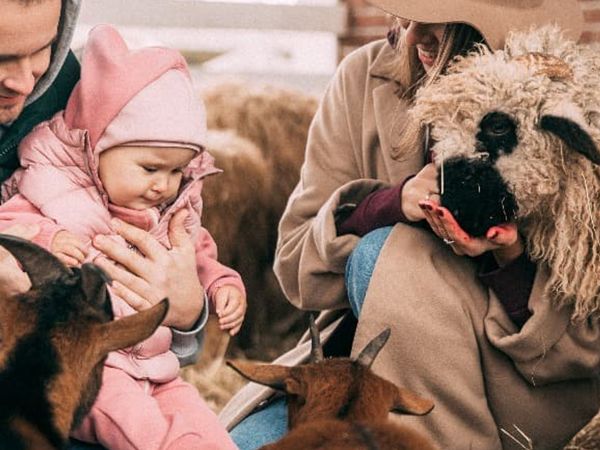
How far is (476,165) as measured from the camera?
3.37 m

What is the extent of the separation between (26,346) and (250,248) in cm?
378

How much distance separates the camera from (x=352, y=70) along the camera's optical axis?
4138mm

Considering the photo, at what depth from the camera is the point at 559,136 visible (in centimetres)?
336

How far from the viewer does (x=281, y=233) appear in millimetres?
4151

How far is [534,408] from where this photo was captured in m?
3.64

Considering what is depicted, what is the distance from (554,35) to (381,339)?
1229mm

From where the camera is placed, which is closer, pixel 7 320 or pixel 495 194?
pixel 7 320

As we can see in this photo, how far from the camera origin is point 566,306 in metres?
3.54

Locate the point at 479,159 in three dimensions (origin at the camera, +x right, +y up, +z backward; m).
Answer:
(0.48, 0.18, -3.38)

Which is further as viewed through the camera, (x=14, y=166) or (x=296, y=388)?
(x=14, y=166)

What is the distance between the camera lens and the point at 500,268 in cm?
363

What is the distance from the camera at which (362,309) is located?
3.53m

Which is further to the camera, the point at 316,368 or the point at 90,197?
the point at 90,197

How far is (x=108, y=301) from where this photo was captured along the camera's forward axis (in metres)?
2.45

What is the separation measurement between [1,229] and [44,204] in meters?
0.15

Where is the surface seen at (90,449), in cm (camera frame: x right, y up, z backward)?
(-56, -59, -320)

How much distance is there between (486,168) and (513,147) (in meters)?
0.09

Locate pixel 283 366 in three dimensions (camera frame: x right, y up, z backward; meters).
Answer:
(-0.04, -0.32, -2.75)

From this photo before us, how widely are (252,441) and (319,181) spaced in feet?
3.23

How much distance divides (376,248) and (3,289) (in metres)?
1.44
